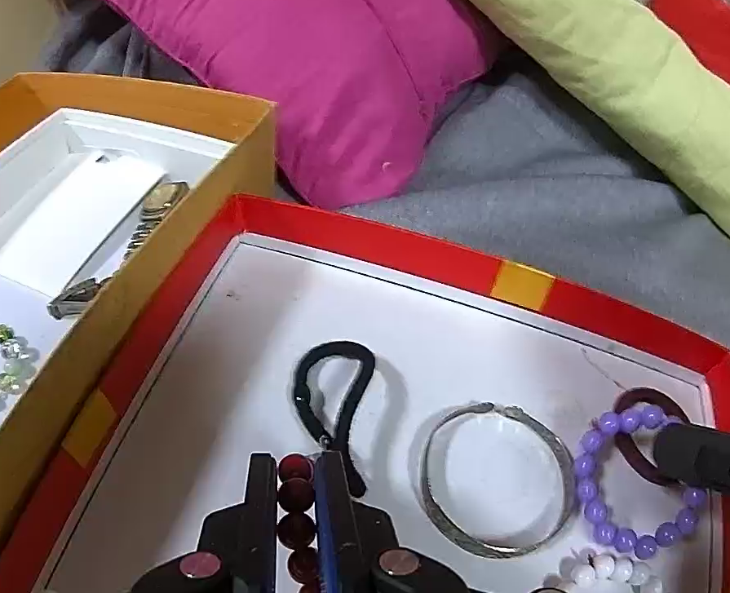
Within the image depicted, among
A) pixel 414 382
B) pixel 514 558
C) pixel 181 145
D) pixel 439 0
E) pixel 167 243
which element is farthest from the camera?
pixel 439 0

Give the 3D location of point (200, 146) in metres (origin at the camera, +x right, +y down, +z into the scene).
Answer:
(-0.085, -0.082, 0.249)

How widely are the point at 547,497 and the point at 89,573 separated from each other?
17.0cm

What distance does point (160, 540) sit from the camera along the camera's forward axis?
145mm

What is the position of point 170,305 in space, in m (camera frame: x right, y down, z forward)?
(-0.077, 0.003, 0.189)

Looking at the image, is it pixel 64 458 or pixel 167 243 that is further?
pixel 167 243

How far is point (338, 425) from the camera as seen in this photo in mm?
180

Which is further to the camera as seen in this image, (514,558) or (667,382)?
(667,382)

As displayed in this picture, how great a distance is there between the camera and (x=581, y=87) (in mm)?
348

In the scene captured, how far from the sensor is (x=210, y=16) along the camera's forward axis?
25.4 cm

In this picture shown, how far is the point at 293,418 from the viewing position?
0.601 feet

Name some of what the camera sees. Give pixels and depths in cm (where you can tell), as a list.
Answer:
- silver bangle [493, 481]
- red-rimmed tray [452, 261]: 22.2 cm
- lime-green bolster [656, 106]: 33.1 cm
- metal watch [117, 261]
- dark red bead bracelet [298, 538]

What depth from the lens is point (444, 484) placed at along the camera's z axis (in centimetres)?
17.2

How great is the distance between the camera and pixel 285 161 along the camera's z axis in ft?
0.901

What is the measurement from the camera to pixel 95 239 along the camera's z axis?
22.6 centimetres

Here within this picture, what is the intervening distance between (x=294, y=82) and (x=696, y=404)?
0.277 metres

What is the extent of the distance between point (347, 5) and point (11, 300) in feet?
0.860

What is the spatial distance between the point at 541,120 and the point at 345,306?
0.284m
